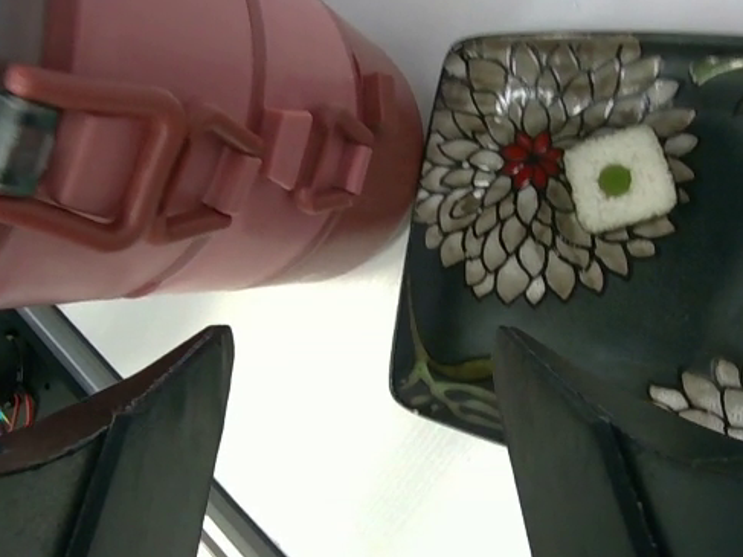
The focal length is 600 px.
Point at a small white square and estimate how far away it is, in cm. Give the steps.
Location: (617, 171)
Edge pixels: (607, 135), (632, 223)
Apparent size = sqrt((632 - 607)^2 + (223 - 135)^2) = 91 px
True size: about 4.0 cm
Depth = focal length * true size / apparent size = 600 * 4.0 / 91 = 26.4 cm
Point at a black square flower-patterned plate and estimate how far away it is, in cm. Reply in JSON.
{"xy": [708, 309], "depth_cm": 26.0}
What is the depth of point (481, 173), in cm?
30.3
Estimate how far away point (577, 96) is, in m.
0.28
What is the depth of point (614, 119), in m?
0.28
